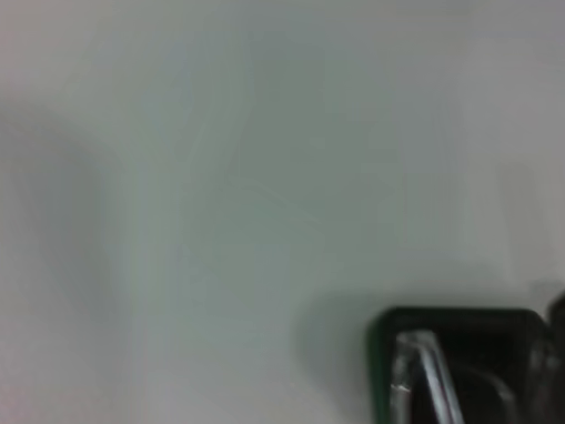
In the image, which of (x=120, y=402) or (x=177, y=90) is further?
(x=177, y=90)

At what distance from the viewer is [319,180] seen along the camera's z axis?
276 mm

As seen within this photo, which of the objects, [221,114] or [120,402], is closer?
[120,402]

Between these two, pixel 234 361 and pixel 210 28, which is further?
pixel 210 28

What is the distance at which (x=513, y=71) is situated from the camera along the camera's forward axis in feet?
1.045

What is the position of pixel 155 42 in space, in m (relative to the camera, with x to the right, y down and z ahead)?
(-0.053, -0.071, 0.285)

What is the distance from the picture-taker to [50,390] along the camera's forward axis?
0.226 metres

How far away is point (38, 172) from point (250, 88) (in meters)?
0.093

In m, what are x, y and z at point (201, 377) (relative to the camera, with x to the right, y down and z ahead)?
(-0.029, 0.059, 0.238)

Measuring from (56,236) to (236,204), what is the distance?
0.227ft

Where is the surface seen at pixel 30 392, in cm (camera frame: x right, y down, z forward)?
(-8.5, 6.1, 22.5)

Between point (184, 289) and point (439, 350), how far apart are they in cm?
9.5

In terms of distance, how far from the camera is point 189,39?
289 millimetres

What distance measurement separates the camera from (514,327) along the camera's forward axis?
0.249 metres

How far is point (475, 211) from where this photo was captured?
0.938 ft

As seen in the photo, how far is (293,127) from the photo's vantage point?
0.928 feet

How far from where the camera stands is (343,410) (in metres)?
0.245

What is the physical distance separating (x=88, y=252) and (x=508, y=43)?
0.216 meters

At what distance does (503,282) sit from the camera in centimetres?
27.6

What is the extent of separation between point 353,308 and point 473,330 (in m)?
0.044

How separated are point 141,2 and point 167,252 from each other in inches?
4.48
